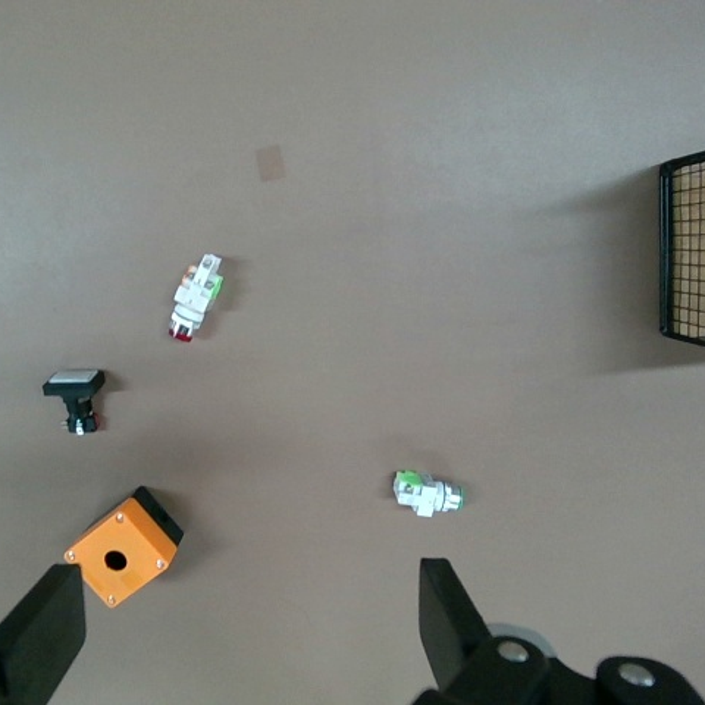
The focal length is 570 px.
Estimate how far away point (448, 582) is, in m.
0.133
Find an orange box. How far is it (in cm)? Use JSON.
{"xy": [131, 547], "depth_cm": 53.3}
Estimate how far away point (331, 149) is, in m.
0.514
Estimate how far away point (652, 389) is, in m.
0.537
